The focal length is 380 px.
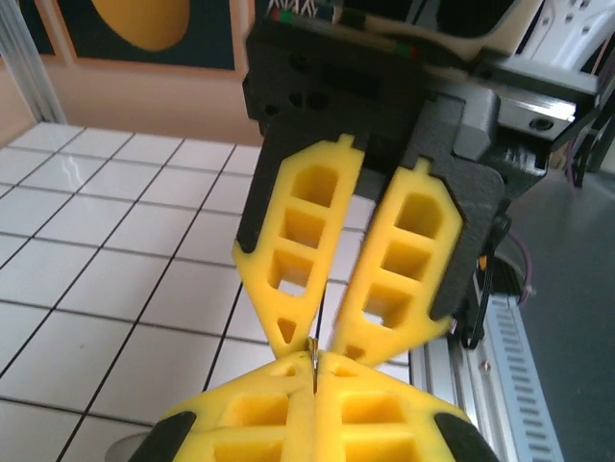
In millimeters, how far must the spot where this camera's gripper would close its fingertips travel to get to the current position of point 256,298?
23

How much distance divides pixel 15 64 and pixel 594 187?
3.498ft

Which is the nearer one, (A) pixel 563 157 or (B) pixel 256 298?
(B) pixel 256 298

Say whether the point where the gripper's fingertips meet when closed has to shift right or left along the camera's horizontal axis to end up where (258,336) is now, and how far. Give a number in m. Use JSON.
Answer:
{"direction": "left", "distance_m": 0.052}

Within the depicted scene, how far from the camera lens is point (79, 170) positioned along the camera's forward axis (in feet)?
2.054

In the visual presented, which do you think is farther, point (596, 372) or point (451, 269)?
point (596, 372)

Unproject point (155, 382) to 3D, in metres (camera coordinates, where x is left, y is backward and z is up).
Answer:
(0.147, -0.370, -0.146)

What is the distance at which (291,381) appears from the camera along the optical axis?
7.5 centimetres

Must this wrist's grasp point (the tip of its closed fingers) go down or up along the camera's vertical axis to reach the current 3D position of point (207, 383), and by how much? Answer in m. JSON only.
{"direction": "down", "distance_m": 0.113}

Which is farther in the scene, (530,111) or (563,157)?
(563,157)

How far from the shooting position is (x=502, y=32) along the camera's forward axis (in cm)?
9.7

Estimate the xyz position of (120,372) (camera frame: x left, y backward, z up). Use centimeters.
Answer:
(18.4, -37.6, -13.8)

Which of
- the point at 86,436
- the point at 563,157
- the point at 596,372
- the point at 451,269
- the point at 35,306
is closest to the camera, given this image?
the point at 451,269

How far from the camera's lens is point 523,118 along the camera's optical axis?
0.354ft

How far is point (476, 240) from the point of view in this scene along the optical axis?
95 millimetres

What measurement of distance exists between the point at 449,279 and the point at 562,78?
64mm

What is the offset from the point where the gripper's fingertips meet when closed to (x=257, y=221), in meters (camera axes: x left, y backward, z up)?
(0.014, -0.005, 0.037)

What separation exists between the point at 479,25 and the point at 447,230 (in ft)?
0.152

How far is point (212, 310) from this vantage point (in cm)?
43.4

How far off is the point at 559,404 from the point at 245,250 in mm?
410

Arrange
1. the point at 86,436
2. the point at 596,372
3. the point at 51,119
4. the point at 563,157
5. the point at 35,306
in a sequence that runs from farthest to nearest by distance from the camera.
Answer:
the point at 51,119, the point at 563,157, the point at 35,306, the point at 596,372, the point at 86,436

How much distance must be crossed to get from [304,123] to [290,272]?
0.041 meters

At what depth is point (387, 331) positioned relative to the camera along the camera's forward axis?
96mm

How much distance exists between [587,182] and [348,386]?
0.759 metres

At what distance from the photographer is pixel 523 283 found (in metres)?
0.480

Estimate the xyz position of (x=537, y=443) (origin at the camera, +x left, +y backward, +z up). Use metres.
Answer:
(-0.210, -0.341, -0.190)

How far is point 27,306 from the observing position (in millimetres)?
427
